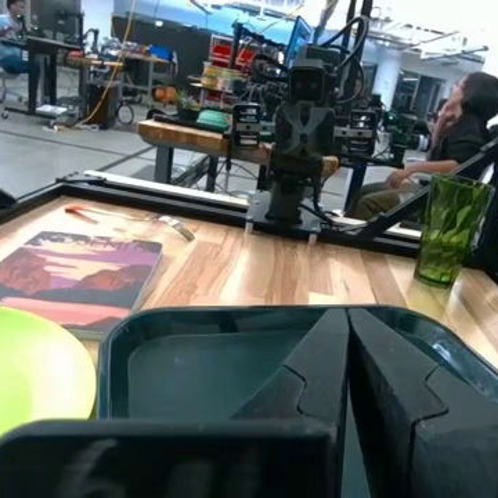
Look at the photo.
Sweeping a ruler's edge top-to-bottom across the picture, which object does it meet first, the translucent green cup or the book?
the translucent green cup
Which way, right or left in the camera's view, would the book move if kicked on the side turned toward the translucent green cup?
left
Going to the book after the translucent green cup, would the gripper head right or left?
left
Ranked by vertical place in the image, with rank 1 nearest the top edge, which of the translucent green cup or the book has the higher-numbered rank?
the book
